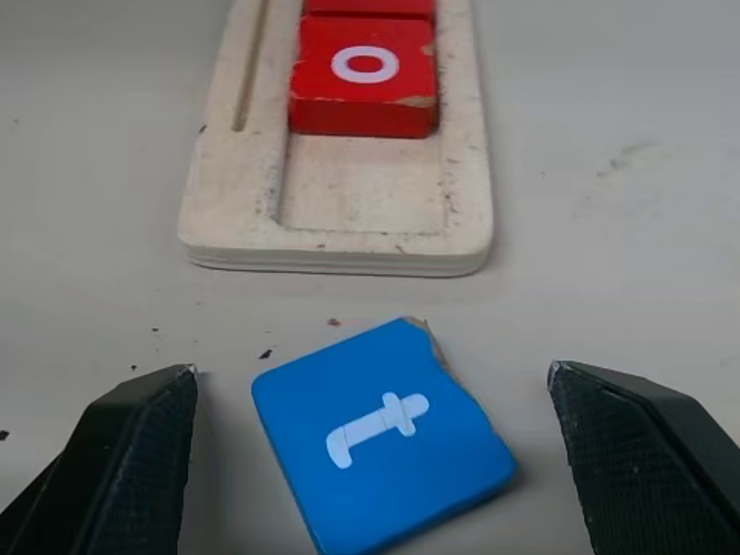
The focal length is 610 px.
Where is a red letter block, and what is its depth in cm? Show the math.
Location: (364, 80)
Edge pixels: (294, 75), (436, 80)
Size in the image = √((436 − 294)² + (80 − 75)²) = 142 px
Real size ≈ 3.1 cm
Distance from the camera = focal length × real size / size in the image = 610 × 3.1 / 142 = 13.3 cm
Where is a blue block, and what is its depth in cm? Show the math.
Location: (384, 446)
Edge pixels: (336, 346), (426, 527)
Size in the image = √((426 − 336)² + (527 − 346)²) = 202 px
Real size ≈ 3.2 cm
Distance from the camera = focal length × real size / size in the image = 610 × 3.2 / 202 = 9.7 cm
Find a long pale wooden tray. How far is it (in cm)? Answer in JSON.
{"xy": [279, 199], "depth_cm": 12.5}
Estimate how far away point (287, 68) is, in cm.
14.2
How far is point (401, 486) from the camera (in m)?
0.088
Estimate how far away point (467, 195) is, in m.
0.119
